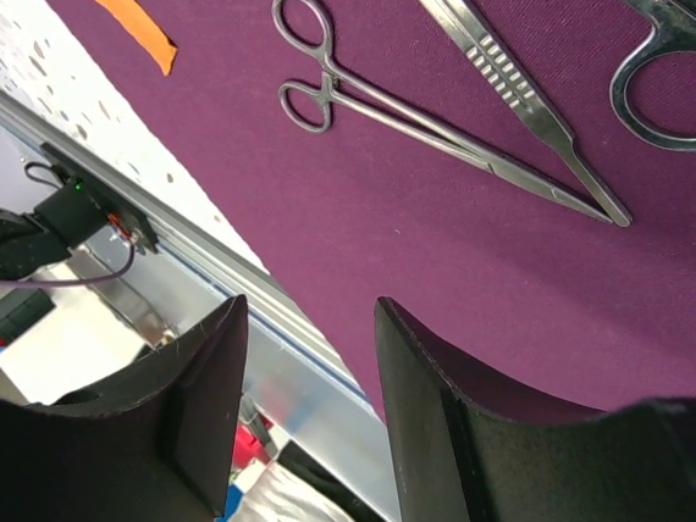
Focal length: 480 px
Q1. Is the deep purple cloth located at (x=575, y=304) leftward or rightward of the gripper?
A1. Right.

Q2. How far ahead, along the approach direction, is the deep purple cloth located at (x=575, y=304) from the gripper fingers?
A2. 11 millimeters.

